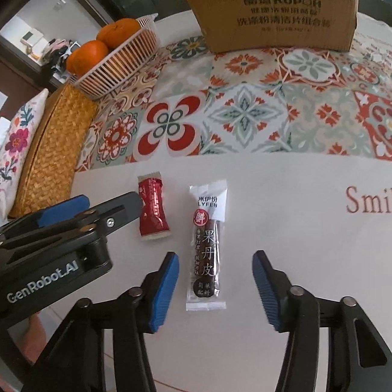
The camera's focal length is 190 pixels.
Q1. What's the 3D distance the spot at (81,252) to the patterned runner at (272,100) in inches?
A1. 8.4 in

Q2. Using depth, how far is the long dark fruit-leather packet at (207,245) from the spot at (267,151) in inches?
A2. 4.0 in

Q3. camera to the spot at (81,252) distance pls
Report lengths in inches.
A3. 2.6 in

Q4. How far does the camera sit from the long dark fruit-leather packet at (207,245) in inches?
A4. 5.6 in

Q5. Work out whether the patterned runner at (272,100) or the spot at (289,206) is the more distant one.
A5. The patterned runner at (272,100)

